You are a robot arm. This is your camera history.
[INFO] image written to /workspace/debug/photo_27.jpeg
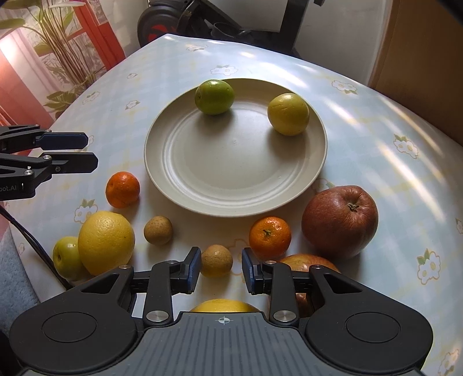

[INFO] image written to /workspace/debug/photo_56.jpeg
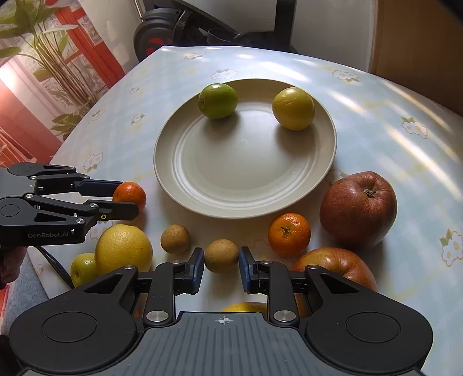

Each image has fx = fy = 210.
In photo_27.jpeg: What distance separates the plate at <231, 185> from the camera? 21.7 cm
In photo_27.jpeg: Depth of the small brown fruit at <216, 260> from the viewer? 14.2 cm
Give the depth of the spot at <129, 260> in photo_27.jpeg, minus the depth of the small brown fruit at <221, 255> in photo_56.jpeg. 6.3 cm
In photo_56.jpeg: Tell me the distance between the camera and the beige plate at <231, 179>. 22.0 cm
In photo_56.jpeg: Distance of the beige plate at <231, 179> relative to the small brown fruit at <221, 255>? 10.0 cm
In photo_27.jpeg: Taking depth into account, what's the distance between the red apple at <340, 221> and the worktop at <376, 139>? 17.7 cm
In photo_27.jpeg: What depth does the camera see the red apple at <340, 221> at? 13.4 cm
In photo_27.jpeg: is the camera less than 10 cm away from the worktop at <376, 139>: No
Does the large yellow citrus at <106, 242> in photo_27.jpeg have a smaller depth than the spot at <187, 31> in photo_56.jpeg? Yes
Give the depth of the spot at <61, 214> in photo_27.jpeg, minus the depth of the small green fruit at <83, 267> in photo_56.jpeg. 6.6 cm
